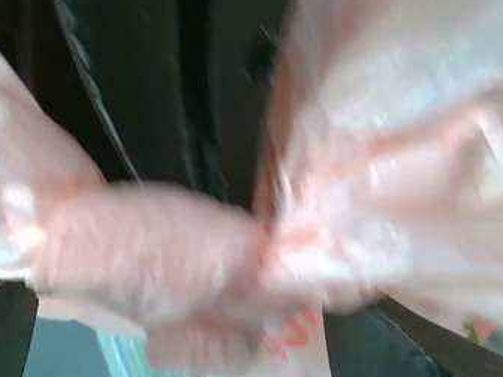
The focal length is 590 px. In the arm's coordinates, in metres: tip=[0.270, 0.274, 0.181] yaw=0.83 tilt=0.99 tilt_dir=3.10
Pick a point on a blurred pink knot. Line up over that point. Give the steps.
Blurred pink knot: pixel (141, 255)
Where the gripper would land: (176, 278)
Offset right in the image ~ 0.020 m (measured in the arm's xy plane; from this camera angle, the point appears left of the landing spot)
Offset up in the image ~ 0.015 m
Image right, in the arm's axes = (cos(yaw), sin(yaw)) = (cos(0.83), sin(0.83)) = (0.675, 0.738)
Image up, in the arm's axes = (-sin(yaw), cos(yaw)) = (-0.738, 0.675)
Move = offset right * image right + offset up * image up = 0.020 * (0.675, 0.738) + 0.015 * (-0.738, 0.675) = (0.002, 0.025) m
New position = tip + move = (0.270, 0.274) + (0.002, 0.025) = (0.272, 0.299) m
Distance to move = sqrt(0.002**2 + 0.025**2) = 0.025 m
Lined up before the move (within 0.02 m)? 0.025 >= 0.02, so no
